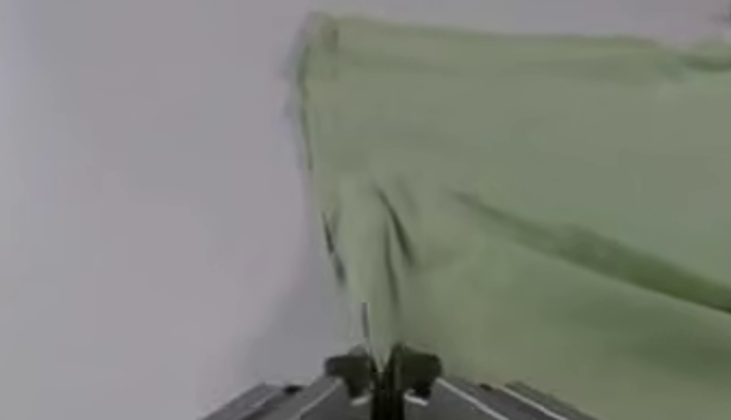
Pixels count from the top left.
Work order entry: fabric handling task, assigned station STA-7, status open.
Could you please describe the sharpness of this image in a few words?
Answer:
Soft and somewhat blurry.
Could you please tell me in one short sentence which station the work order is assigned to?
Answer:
The work order is assigned to station STA-7.
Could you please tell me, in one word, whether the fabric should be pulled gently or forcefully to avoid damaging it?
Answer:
Gently
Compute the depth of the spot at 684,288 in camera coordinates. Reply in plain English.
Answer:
0.303 meters, roughly.
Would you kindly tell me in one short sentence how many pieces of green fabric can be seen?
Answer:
There is one piece of green fabric.
